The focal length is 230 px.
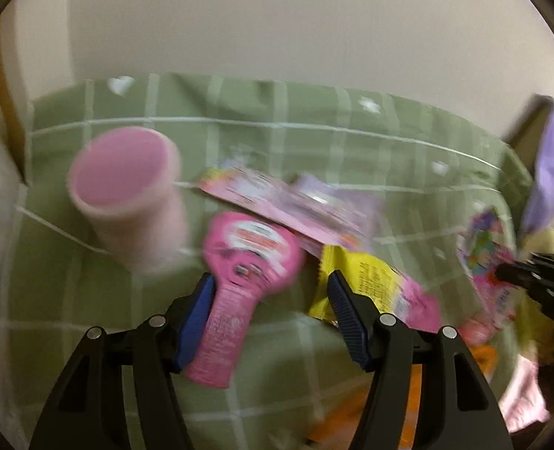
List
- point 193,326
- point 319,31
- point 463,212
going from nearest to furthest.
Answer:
point 193,326
point 319,31
point 463,212

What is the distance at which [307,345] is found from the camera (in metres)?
0.101

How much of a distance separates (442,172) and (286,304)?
8.32 inches

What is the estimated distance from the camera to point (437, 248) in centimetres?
17.2

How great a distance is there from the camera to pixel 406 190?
0.188 m

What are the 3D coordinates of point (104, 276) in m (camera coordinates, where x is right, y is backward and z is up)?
(-0.083, -0.085, -0.025)

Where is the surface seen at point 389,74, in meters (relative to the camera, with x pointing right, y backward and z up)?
(0.100, -0.149, 0.131)

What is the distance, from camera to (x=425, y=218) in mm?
185

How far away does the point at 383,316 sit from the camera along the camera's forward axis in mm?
75

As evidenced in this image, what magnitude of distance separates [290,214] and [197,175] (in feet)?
0.203

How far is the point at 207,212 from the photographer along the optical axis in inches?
4.82

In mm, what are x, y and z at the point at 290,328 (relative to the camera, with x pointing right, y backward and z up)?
(7, -104, -51)

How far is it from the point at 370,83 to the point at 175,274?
0.657 feet

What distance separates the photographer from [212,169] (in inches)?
5.37

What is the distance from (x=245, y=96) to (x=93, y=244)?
13.0cm

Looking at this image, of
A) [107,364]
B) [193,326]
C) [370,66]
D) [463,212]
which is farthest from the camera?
[463,212]

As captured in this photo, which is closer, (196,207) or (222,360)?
(222,360)

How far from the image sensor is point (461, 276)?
0.167 metres

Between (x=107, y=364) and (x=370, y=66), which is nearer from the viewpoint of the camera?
(x=107, y=364)

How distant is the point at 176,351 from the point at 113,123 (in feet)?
0.438

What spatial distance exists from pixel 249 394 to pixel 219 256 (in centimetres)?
6.8

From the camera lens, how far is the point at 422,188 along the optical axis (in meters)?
0.194

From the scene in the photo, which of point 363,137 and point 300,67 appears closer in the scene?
point 300,67
